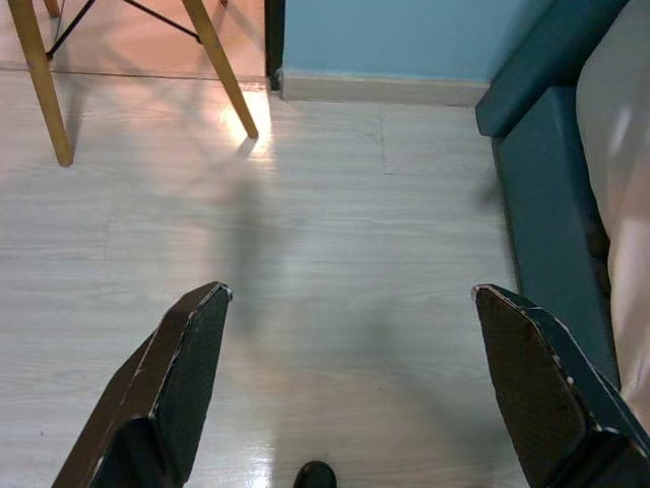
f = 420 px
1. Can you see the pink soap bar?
no
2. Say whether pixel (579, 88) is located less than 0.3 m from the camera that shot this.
no
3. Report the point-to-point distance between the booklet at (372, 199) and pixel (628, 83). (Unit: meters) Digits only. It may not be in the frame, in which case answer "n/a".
n/a
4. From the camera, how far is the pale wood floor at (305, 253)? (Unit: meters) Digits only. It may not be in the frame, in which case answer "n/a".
0.822
